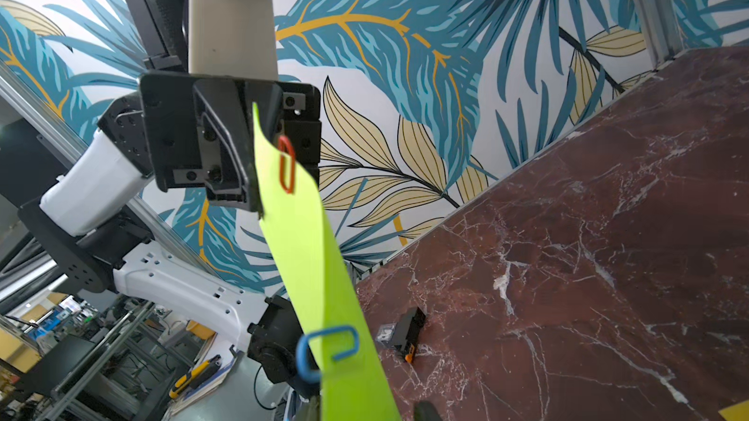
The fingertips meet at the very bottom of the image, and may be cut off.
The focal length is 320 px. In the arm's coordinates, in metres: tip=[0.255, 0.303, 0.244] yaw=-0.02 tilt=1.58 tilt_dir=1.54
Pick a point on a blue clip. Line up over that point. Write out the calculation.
Blue clip: at (328, 350)
Spot straight below the gripper: below the picture
Offset right in the picture: about 0.009 m
Offset up in the picture: about -0.005 m (measured parallel to the ground, though from here the point appears above the landing spot)
Picture right, in the arm's axes = (cos(yaw), sin(yaw)) = (cos(-0.02), sin(-0.02)) = (1.000, -0.020)
Picture up, in the arm's axes = (-sin(yaw), cos(yaw)) = (0.020, 1.000)
Move = offset right * picture right + offset up * picture up = 0.009 * (1.000, -0.020) + (-0.005) * (0.020, 1.000) = (0.009, -0.005) m
Goal = tip + move = (0.255, 0.303) + (0.009, -0.005) = (0.264, 0.298) m
Length of the move = sqrt(0.009^2 + (-0.005)^2) = 0.010 m
Already lined up (within 0.02 m)? 0.010 < 0.02, so yes
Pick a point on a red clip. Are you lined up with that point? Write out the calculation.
Red clip: at (286, 163)
Spot straight below the gripper: below the picture
Offset right in the picture: about 0.012 m
Offset up in the picture: about 0.040 m
Picture right, in the arm's axes = (cos(yaw), sin(yaw)) = (cos(-0.02), sin(-0.02)) = (1.000, -0.020)
Picture up, in the arm's axes = (-sin(yaw), cos(yaw)) = (0.020, 1.000)
Move = offset right * picture right + offset up * picture up = 0.012 * (1.000, -0.020) + 0.040 * (0.020, 1.000) = (0.013, 0.040) m
Goal = tip + move = (0.255, 0.303) + (0.013, 0.040) = (0.268, 0.343) m
Length of the move = sqrt(0.013^2 + 0.040^2) = 0.042 m
Lined up (within 0.02 m)? 0.042 >= 0.02, so no
